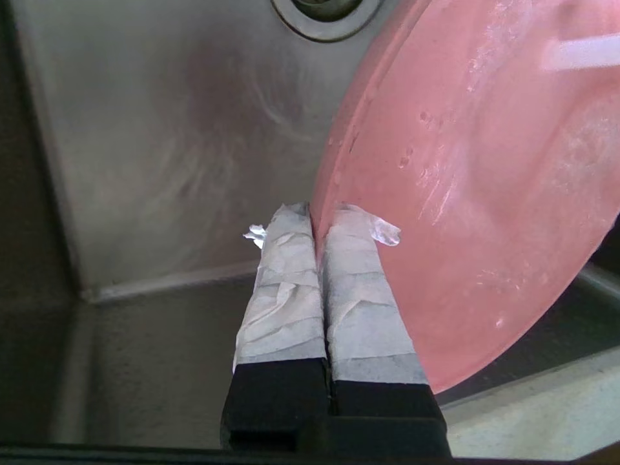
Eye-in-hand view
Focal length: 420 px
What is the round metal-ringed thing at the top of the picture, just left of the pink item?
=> It is the drain of the sink.
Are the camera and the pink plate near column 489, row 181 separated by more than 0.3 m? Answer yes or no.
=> no
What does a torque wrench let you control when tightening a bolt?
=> How much torque is applied
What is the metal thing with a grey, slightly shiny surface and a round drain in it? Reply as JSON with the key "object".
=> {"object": "sink"}
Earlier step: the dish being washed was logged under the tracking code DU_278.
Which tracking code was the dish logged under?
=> DU_278
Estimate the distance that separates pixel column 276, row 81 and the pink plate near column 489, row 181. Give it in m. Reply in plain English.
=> About 0.239 m.
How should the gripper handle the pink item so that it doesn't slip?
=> Grip its rim firmly and move it slowly, since its surface may be wet and slippery.
